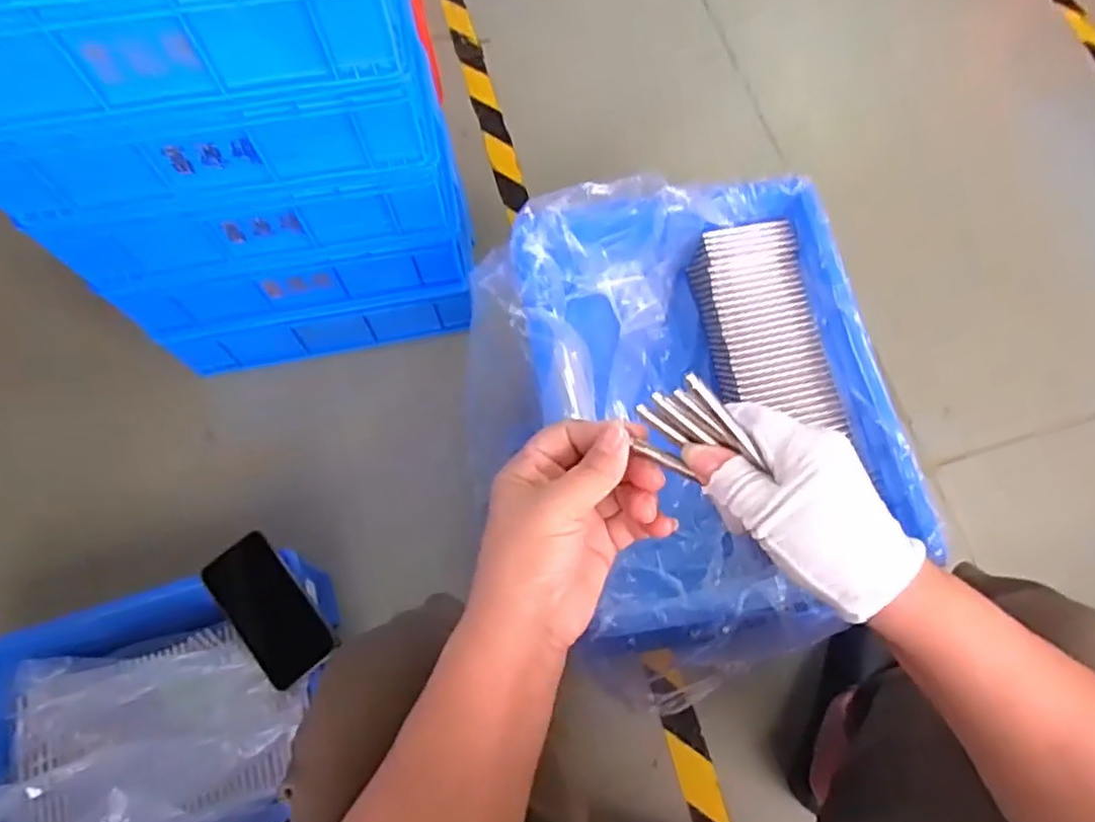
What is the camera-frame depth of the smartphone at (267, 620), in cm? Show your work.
Edges: (225, 549), (311, 670)
Actual size parallel to the image plane: about 15.5 cm
Size in pixels = sqrt((311 - 225)^2 + (670 - 549)^2) = 148 px
Focal length: about 690 px
Depth = focal length * actual size / size in pixels = 690 * 15.5 / 148 = 72.3 cm
